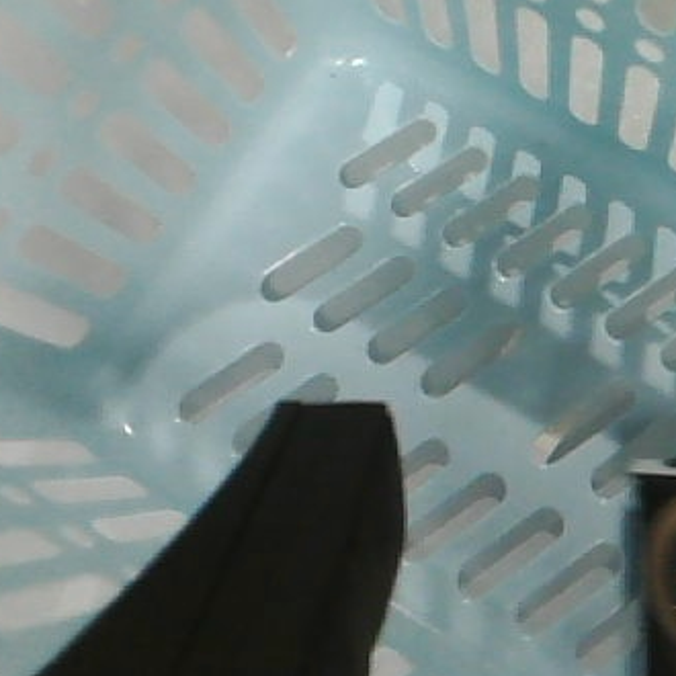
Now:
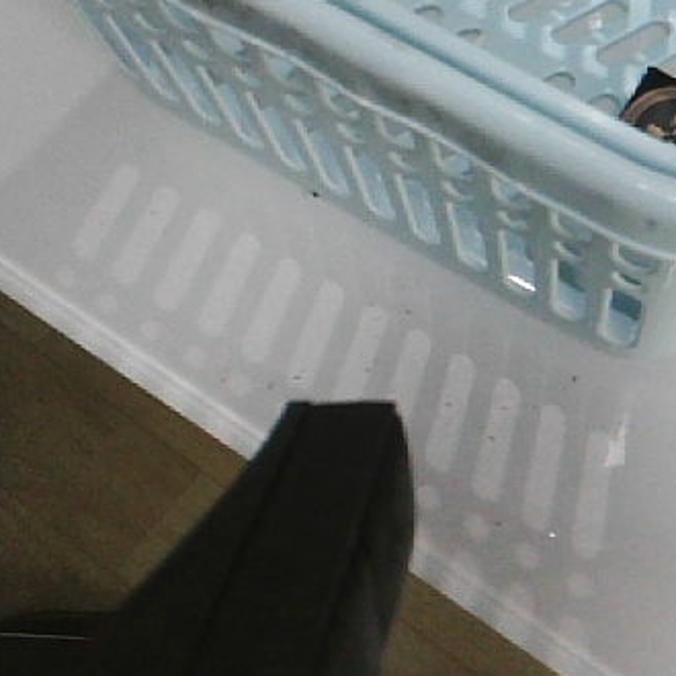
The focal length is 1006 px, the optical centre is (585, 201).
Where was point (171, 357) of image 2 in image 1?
out of view
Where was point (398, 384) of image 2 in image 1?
out of view
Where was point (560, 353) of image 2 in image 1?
out of view
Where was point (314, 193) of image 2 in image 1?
hidden
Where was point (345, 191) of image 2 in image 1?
hidden
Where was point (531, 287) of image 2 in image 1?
out of view
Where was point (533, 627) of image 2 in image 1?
out of view
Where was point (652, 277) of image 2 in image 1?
out of view
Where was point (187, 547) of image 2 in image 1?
on the gripper
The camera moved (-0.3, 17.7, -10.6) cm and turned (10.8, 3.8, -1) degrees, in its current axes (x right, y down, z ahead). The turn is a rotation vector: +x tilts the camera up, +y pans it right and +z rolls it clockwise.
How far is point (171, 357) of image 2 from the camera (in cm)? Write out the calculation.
In image 1: out of view, so can't triangulate
Depth by eye ≈ 36.5 cm
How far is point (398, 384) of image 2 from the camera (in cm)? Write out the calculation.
In image 1: out of view, so can't triangulate
Depth by eye ≈ 36.6 cm
